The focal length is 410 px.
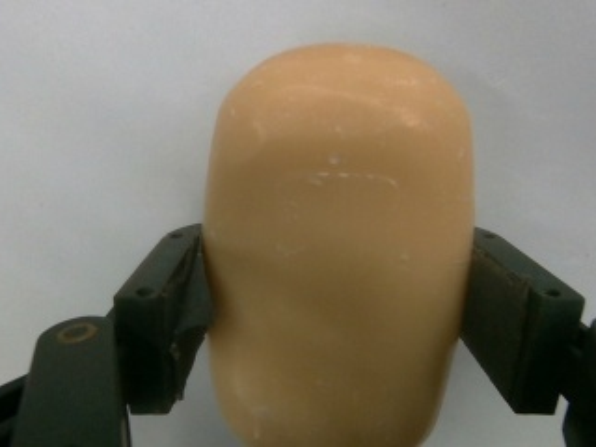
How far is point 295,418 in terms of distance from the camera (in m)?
0.08

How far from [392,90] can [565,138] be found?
0.07m

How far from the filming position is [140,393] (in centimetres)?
7.0

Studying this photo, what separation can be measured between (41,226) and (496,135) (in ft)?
0.47

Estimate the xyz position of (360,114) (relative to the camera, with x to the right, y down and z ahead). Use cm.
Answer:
(1.1, -2.0, 7.5)

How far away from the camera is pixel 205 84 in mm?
118

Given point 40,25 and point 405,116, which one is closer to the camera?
point 405,116

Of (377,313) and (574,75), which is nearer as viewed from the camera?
(377,313)

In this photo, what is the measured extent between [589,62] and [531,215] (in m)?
0.04

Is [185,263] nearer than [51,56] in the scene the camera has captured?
Yes

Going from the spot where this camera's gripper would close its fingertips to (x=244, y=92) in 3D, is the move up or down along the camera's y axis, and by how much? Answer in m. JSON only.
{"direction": "up", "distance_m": 0.033}

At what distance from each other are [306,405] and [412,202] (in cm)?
4.6

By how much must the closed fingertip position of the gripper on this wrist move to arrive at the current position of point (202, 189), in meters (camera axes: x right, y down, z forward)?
(-0.036, -0.017, 0.012)

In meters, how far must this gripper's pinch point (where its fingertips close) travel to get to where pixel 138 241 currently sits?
0.06

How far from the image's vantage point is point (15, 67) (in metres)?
0.12

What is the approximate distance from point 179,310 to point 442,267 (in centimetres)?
5.2

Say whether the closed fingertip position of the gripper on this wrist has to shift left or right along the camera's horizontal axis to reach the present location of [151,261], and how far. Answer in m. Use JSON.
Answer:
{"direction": "left", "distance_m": 0.035}

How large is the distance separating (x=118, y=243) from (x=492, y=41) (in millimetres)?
127

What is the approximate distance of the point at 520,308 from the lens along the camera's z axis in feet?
0.24

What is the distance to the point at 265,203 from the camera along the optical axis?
78 millimetres

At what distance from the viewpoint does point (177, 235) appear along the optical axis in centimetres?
9.2

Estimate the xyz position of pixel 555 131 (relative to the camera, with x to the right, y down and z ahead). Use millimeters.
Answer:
(75, -27, 119)

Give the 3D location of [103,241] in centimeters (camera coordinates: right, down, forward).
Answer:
(-6.3, 0.6, 12.8)

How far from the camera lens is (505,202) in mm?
124

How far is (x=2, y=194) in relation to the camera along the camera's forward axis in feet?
0.41
